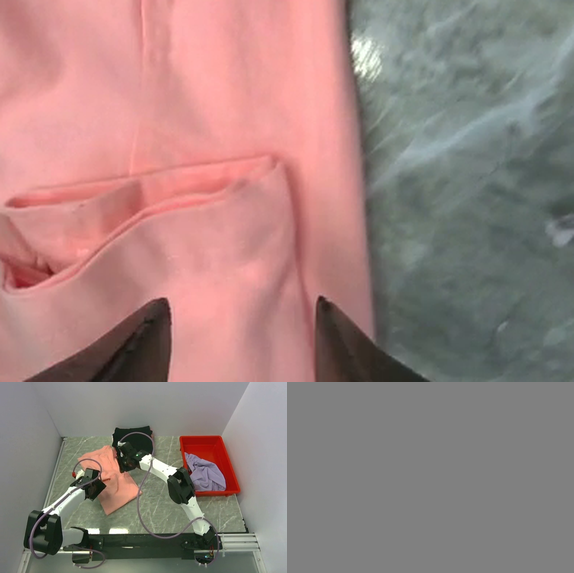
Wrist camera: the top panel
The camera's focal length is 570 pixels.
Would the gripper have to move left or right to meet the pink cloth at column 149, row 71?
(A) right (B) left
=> (B)
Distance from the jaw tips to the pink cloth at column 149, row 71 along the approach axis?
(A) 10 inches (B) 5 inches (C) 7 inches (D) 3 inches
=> (D)
